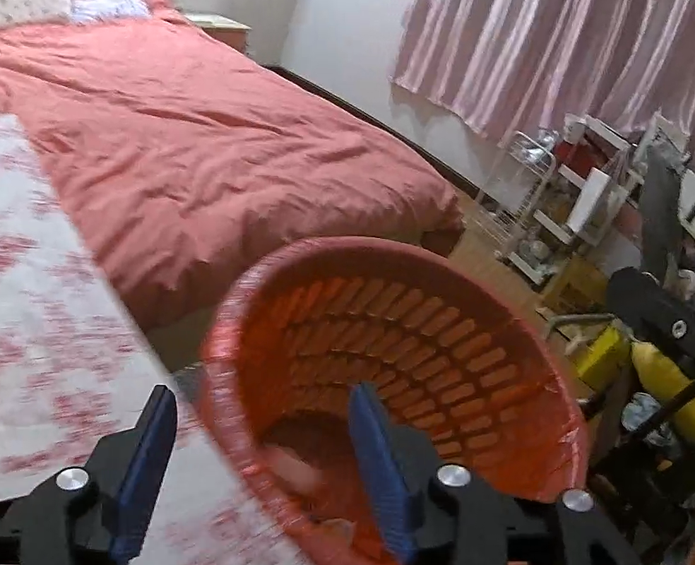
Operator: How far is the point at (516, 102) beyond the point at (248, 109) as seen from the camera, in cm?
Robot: Approximately 91.6 cm.
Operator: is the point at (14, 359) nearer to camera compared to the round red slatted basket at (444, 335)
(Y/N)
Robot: Y.
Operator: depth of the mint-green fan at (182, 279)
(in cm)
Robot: Not visible.
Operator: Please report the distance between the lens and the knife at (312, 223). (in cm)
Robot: No knife in this image.
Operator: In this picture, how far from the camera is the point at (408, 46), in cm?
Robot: Approximately 230.2 cm.
